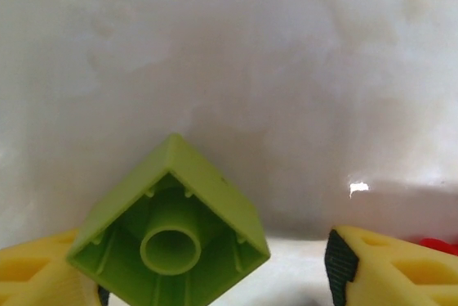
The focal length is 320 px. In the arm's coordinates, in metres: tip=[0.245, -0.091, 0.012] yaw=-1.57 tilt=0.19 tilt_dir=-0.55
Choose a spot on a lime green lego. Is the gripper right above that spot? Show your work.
Lime green lego: pixel (176, 204)
Where the gripper would land: (220, 239)
Error right in the image ≈ -0.012 m
Error up in the image ≈ 0.018 m
Image right, in the arm's axes = (cos(yaw), sin(yaw)) = (cos(-1.57), sin(-1.57)) = (0.001, -1.000)
Image up, in the arm's axes = (-sin(yaw), cos(yaw)) = (1.000, 0.001)
Move = error right · image right + error up · image up = -0.012 · (0.001, -1.000) + 0.018 · (1.000, 0.001) = (0.018, 0.012) m
New position = tip + move = (0.245, -0.091) + (0.018, 0.012) = (0.263, -0.079) m
Distance to move = √(0.018² + 0.012²) = 0.022 m
Lined up (within 0.02 m)? 0.022 ≥ 0.02, so no
